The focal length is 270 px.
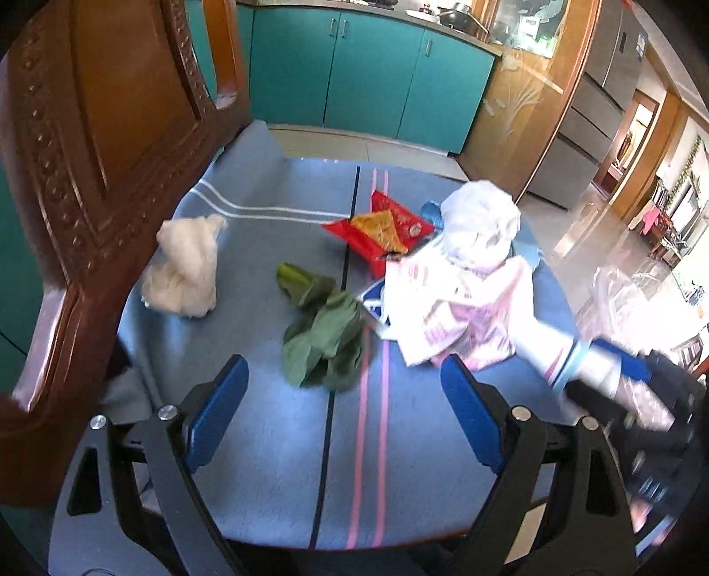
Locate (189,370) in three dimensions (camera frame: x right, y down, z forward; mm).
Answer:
(-104, 58, 157)

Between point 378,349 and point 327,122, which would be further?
point 327,122

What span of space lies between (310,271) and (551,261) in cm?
136.8

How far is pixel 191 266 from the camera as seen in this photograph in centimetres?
15.0

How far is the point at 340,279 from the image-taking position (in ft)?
0.73

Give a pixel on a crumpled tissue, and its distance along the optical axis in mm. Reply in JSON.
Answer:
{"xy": [186, 270], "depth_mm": 150}

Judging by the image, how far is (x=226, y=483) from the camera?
0.12 meters

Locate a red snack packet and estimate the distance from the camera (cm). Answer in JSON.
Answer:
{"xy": [381, 230], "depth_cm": 23.3}

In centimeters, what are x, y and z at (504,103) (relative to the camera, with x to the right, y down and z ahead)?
(83.1, -92.8, 97.7)

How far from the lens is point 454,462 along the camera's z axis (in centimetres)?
13.9

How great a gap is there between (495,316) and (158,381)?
0.24 meters

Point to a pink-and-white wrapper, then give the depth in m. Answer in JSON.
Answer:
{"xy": [448, 306], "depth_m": 0.151}

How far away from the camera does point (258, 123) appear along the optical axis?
0.28m

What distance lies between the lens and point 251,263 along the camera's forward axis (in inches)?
8.72

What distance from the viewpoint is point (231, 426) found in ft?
0.46

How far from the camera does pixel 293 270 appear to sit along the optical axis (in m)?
0.20

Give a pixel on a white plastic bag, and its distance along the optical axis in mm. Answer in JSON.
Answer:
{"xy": [480, 221], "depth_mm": 184}

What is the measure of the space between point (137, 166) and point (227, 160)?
149 mm

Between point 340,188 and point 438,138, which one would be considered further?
point 438,138

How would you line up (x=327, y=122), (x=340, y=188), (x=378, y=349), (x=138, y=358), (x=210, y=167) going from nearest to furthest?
(x=138, y=358)
(x=378, y=349)
(x=210, y=167)
(x=340, y=188)
(x=327, y=122)

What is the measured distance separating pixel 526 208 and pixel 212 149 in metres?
1.71
